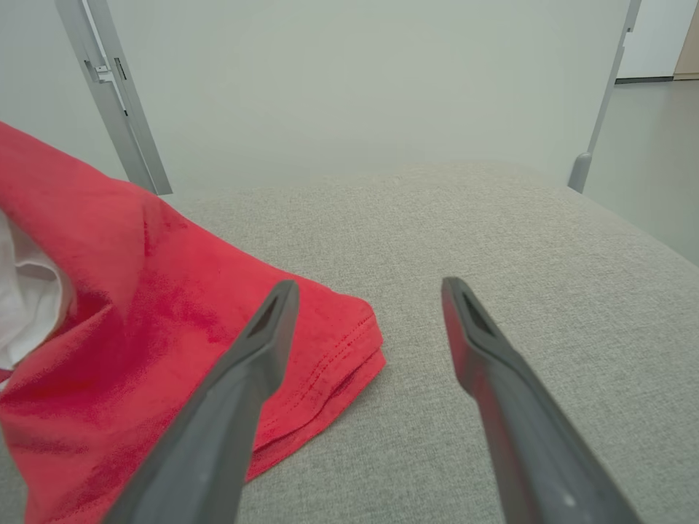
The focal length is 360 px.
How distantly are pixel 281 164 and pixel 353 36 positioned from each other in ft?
0.917

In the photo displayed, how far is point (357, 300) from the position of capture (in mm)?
219

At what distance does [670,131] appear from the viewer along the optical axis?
7.207ft

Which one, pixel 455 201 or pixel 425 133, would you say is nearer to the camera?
pixel 455 201

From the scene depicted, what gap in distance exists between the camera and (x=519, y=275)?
281 millimetres

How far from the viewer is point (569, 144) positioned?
850 mm

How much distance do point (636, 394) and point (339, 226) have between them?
9.97 inches

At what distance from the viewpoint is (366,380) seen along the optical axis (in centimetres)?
19.3

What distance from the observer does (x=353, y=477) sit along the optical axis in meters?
0.172

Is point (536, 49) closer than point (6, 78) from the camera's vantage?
No

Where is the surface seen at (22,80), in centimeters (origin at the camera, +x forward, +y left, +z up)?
(60.4, 56.9, 31.6)

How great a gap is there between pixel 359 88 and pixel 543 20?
38.8 cm

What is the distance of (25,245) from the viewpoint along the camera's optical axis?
0.640 ft

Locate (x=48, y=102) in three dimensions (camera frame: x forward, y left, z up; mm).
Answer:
(630, 540, 286)

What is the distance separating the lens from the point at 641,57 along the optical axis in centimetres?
293.8

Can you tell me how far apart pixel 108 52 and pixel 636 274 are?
0.810 metres

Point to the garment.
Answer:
[132,290]

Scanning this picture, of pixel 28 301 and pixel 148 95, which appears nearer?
pixel 28 301
